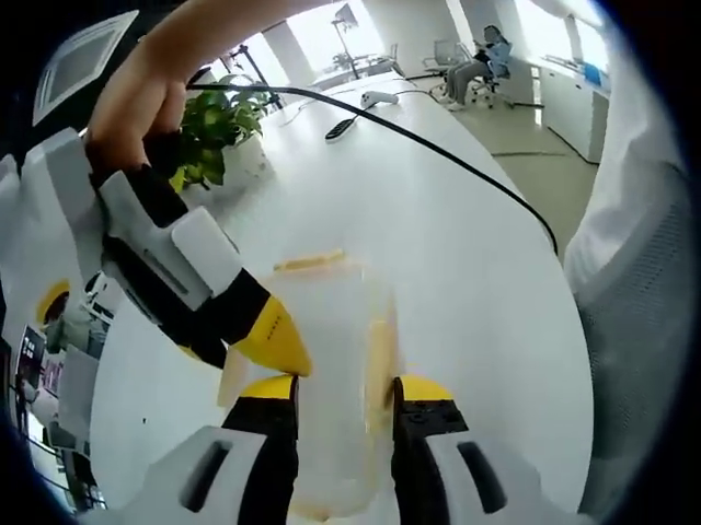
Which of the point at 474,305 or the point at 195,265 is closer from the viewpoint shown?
the point at 195,265

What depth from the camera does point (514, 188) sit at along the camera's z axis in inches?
9.20

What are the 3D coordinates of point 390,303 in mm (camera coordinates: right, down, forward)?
(40, 31, 212)

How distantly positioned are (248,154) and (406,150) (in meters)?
0.359

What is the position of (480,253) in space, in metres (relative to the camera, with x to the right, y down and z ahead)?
(0.134, -0.017, 0.207)

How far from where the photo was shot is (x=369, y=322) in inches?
8.22

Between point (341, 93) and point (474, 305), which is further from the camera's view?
point (341, 93)

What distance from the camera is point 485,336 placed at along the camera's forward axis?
0.162 m

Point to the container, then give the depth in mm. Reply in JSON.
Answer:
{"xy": [329, 361], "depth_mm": 200}

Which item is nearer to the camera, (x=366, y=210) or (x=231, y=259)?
(x=231, y=259)

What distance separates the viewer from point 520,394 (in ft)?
0.401

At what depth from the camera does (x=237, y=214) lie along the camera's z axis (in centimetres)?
46.0

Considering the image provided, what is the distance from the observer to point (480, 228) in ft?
0.733

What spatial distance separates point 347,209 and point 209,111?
1.315 ft

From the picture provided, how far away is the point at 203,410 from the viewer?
8.19 inches

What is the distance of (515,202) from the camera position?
222mm

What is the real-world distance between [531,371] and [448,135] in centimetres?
41.7

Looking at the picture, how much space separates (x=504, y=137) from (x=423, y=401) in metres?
2.340
